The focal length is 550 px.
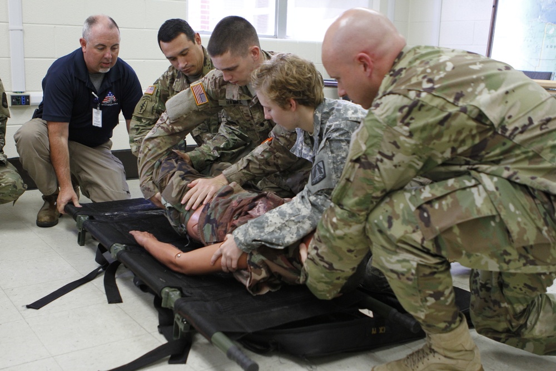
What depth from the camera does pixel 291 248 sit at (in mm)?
1919

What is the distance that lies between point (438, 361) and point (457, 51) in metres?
0.87

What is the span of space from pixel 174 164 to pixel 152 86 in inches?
41.4

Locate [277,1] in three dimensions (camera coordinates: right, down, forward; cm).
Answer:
(-1, -182, 547)

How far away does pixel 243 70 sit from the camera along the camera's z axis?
8.31ft

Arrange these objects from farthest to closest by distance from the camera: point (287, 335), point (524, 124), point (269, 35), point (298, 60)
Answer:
point (269, 35), point (298, 60), point (287, 335), point (524, 124)

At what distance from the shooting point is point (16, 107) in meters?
3.97

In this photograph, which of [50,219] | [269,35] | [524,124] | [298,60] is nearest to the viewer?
[524,124]

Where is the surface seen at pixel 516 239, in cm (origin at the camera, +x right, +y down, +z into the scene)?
(61, 14, 140)

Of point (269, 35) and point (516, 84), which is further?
point (269, 35)

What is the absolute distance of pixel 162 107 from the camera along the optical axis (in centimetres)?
345

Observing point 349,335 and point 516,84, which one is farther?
point 349,335

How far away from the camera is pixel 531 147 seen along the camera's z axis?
1.42m

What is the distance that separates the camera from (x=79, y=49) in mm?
3338

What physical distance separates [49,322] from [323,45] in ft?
4.48

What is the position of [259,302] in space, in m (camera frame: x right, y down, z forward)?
(-0.06, 0.39, 1.85)

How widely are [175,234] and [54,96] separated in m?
1.27

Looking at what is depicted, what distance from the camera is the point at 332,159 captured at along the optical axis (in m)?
1.84

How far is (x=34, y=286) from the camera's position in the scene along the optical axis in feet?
7.52

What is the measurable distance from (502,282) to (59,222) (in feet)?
8.39

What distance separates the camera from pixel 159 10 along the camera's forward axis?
4410mm

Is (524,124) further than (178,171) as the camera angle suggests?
No

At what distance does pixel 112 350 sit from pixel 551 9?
16.3 feet
